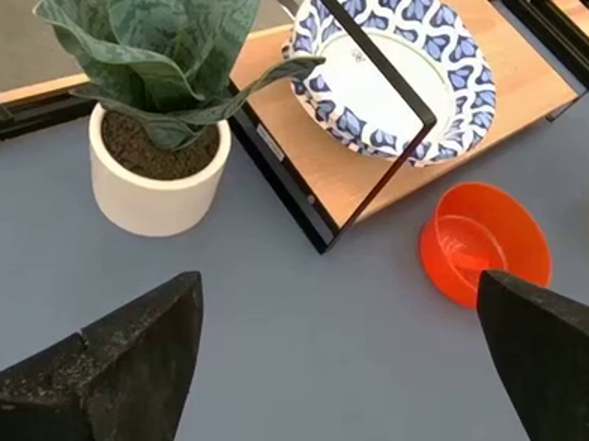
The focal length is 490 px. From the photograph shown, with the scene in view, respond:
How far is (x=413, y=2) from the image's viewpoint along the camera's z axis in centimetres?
46.4

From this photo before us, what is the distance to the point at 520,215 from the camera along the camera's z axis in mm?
474

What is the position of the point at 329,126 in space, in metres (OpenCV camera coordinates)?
(0.028, -0.074, 0.381)

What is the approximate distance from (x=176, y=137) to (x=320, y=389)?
0.22 m

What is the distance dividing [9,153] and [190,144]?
155mm

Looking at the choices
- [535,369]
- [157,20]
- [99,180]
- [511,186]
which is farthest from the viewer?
[511,186]

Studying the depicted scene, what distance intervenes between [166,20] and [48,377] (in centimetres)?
25.6

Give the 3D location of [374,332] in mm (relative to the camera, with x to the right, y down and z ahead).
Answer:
(68, 94, 413)

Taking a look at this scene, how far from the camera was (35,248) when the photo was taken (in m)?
0.36

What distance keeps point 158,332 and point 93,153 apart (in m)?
0.28

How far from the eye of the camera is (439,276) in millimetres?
442

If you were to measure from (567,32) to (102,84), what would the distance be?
0.79 m

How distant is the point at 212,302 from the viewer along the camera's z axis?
381 millimetres

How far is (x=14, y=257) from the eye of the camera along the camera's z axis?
13.75 inches

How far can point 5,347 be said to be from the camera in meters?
0.32

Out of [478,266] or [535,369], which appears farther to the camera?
[478,266]

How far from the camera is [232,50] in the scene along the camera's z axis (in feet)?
0.94

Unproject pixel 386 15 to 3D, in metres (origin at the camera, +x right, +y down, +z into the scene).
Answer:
(0.090, -0.200, 0.467)

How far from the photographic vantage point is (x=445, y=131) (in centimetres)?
42.1

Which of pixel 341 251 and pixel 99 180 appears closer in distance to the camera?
pixel 99 180

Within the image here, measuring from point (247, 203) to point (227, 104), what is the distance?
0.601 ft

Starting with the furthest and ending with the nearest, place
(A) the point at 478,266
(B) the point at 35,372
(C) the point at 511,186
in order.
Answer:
(C) the point at 511,186
(A) the point at 478,266
(B) the point at 35,372

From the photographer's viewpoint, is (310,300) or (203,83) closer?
(203,83)
